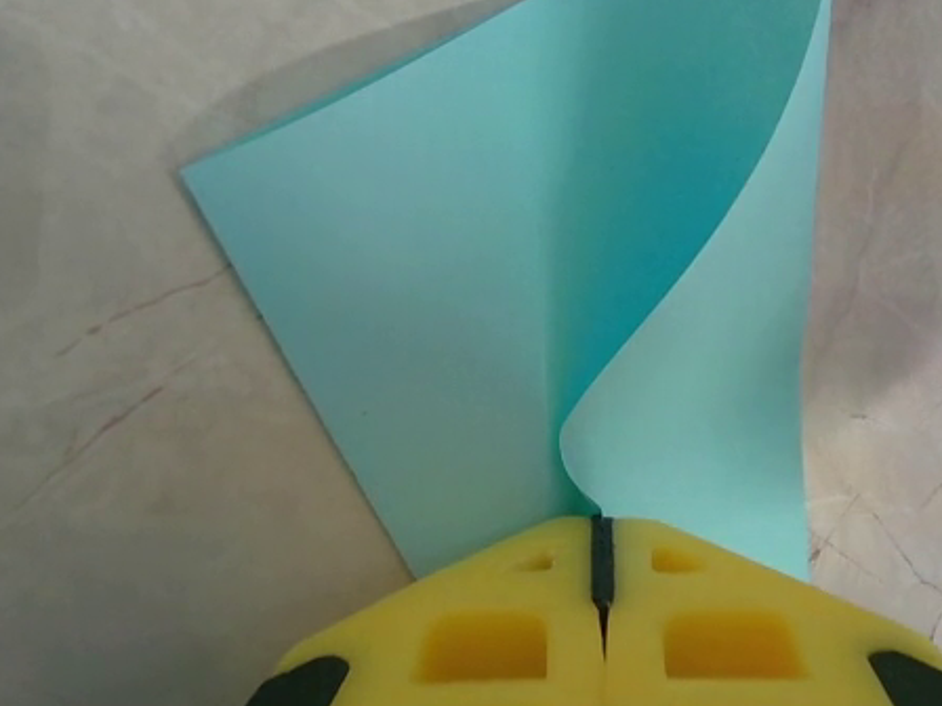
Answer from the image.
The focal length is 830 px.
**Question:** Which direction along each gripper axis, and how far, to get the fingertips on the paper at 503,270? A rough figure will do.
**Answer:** 1 cm left, 3 cm up, 1 cm forward

